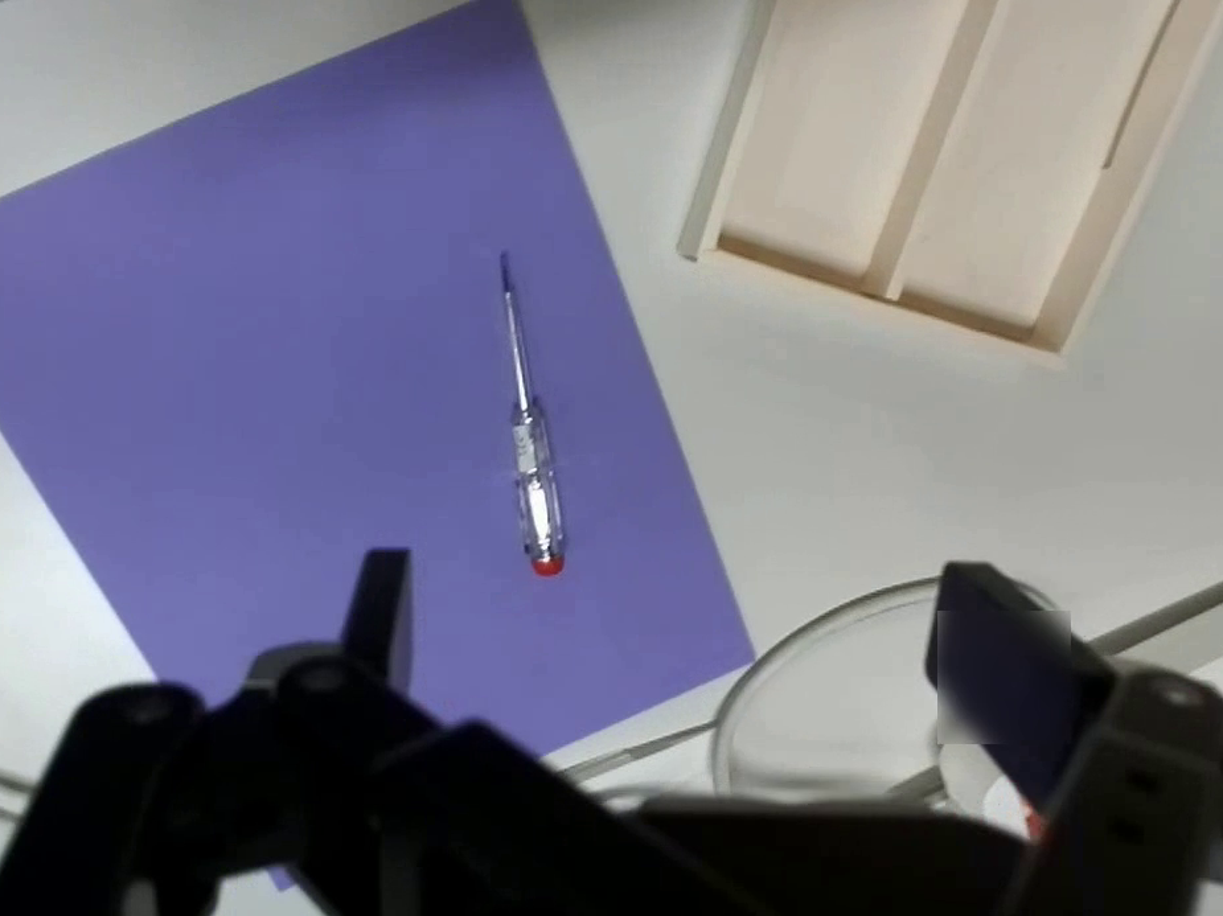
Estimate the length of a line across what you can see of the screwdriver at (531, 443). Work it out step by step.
Physical size ~ 14.3 cm
Edge pixels: (507, 252), (548, 575)
Apparent size = sqrt((548 - 507)**2 + (575 - 252)**2) = 326 px
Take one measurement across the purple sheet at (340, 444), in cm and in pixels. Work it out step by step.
Physical size ~ 25.7 cm
Edge pixels: (78, 550), (633, 327)
Apparent size = sqrt((633 - 78)**2 + (550 - 327)**2) = 598 px
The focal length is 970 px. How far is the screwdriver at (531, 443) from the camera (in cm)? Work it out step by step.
Distance from the camera = focal length * physical size / apparent size = 970 * 14.3 / 326 = 42.5 cm
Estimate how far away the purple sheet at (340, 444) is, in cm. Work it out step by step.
Distance from the camera = focal length * physical size / apparent size = 970 * 25.7 / 598 = 41.7 cm
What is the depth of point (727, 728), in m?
0.486
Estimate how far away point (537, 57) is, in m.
0.384
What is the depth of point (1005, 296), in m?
0.440
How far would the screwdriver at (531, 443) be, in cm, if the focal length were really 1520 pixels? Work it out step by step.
Distance from the camera = focal length * physical size / apparent size = 1520 * 14.3 / 326 = 66.7 cm
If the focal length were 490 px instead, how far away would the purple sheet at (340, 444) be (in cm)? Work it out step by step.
Distance from the camera = focal length * physical size / apparent size = 490 * 25.7 / 598 = 21.1 cm
